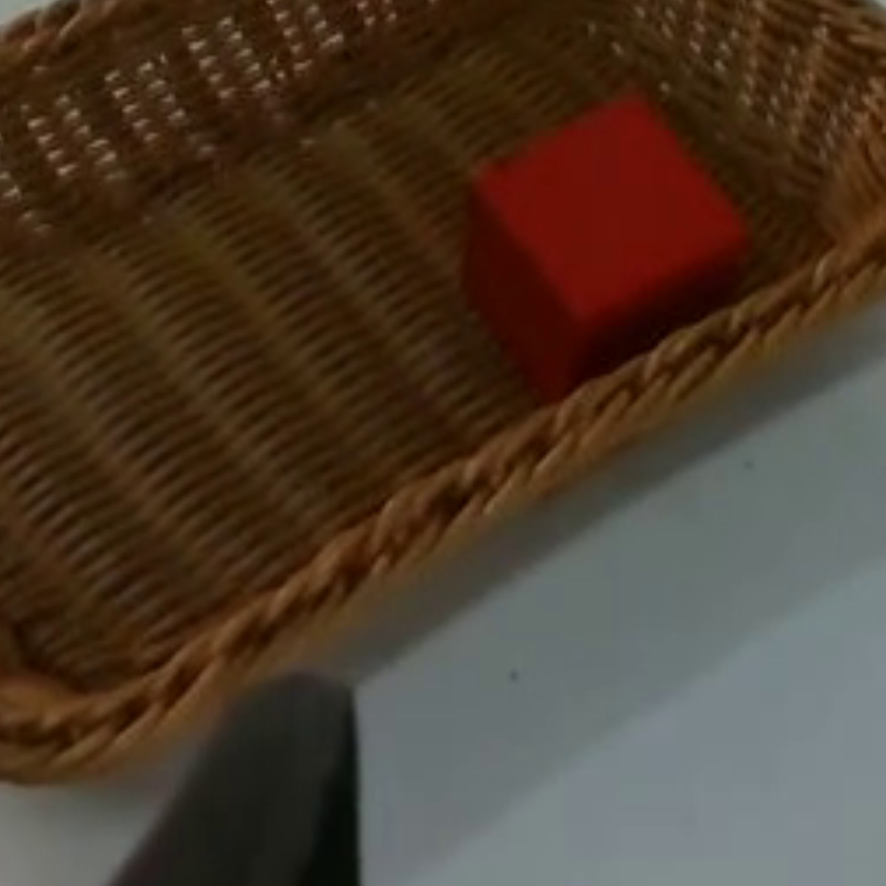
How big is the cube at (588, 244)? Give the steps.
Physical size ~ 7.2 cm
Endpoints: (474, 311), (713, 172)
Size in pixels = sqrt((713 - 474)**2 + (311 - 172)**2) = 276 px
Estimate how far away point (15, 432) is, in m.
0.524
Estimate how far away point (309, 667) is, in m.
0.498
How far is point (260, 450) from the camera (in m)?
0.522
